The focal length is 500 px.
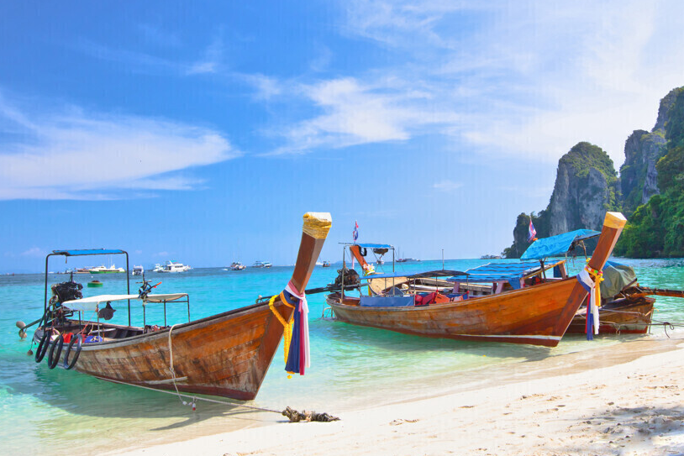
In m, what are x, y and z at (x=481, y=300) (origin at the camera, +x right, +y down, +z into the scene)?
(3.28, 1.67, 11.36)

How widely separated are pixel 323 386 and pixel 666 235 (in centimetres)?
6388

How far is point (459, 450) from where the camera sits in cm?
431

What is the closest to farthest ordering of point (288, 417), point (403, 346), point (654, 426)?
1. point (654, 426)
2. point (288, 417)
3. point (403, 346)

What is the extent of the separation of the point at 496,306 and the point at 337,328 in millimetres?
7688

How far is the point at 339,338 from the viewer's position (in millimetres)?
15546

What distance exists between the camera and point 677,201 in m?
56.9

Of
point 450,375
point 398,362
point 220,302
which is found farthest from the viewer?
point 220,302

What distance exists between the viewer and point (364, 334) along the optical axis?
15.7 metres

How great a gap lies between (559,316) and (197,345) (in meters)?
7.10

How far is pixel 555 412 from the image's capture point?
523 cm

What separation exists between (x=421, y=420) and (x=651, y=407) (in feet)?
8.11

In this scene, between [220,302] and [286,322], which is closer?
[286,322]

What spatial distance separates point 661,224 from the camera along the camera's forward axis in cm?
6017

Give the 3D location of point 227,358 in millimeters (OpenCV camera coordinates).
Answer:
(-1651, 1906, 7715)

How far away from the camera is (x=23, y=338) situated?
1861 cm

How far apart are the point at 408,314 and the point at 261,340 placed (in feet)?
22.6

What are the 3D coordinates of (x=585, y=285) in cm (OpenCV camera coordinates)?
(486, 116, 949)

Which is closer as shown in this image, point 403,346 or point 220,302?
point 403,346

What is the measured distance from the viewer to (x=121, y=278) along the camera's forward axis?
7785cm

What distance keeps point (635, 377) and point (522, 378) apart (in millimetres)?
1853

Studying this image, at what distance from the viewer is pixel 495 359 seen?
10095mm

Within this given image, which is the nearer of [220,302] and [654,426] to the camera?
[654,426]
